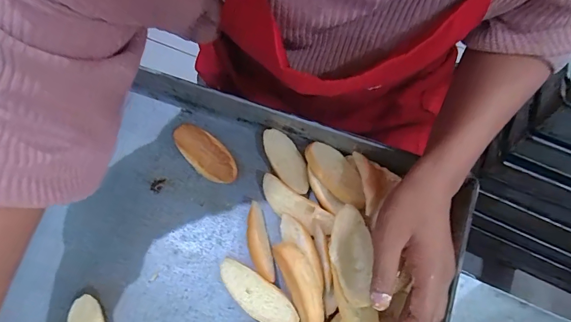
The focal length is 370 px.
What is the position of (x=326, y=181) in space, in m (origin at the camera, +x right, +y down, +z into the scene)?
(0.046, 0.023, 0.416)

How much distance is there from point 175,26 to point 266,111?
0.156 metres

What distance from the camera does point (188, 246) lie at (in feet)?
1.394

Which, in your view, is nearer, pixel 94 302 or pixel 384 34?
pixel 384 34

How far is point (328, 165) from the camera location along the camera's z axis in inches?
16.84

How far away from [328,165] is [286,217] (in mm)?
77

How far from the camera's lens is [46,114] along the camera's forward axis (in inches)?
10.63

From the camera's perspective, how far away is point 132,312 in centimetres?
39.6

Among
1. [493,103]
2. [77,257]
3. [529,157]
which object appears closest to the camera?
[493,103]

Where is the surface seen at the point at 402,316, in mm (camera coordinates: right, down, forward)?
(110, 145, 348)

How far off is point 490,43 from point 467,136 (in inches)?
3.83

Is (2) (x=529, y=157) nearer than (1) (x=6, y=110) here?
No

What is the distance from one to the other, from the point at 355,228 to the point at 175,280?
0.206 metres

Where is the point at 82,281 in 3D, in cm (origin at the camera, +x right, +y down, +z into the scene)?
(-22.5, 13.4, 41.1)

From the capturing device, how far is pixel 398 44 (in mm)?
302

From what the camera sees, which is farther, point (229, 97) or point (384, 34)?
point (229, 97)

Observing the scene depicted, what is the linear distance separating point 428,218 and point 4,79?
12.83 inches

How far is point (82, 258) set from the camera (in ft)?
1.386

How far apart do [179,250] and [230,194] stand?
0.281ft

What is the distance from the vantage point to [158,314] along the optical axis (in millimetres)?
397

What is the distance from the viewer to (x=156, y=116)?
501 millimetres

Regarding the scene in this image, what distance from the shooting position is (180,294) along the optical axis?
1.327 ft

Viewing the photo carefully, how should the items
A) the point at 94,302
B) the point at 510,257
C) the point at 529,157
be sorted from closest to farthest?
the point at 94,302 → the point at 529,157 → the point at 510,257
